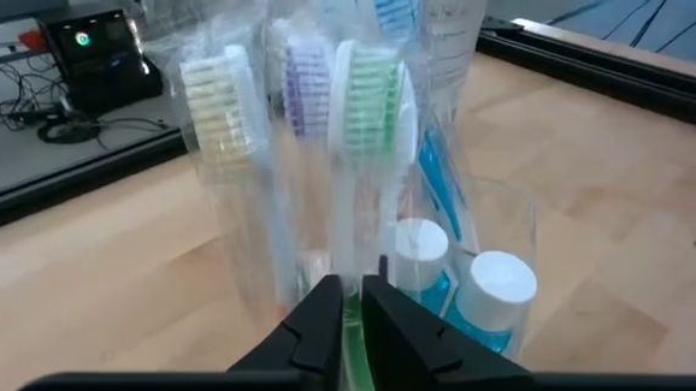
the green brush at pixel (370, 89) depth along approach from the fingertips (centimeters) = 0.7
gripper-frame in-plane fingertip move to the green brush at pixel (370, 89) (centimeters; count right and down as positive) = (0.4, -5.3)
